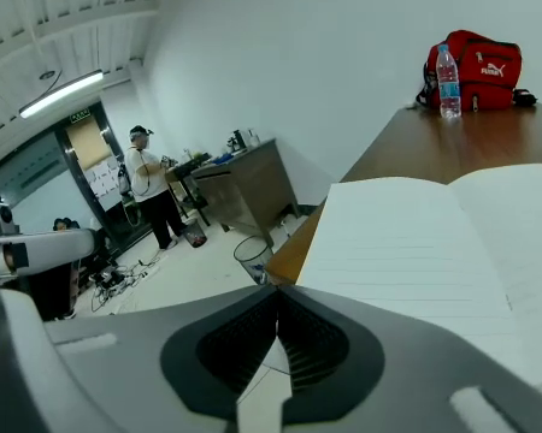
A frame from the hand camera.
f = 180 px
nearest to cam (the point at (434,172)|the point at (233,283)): the point at (434,172)
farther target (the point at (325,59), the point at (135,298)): the point at (135,298)
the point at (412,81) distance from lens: 0.5 m
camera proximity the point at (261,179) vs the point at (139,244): the point at (261,179)
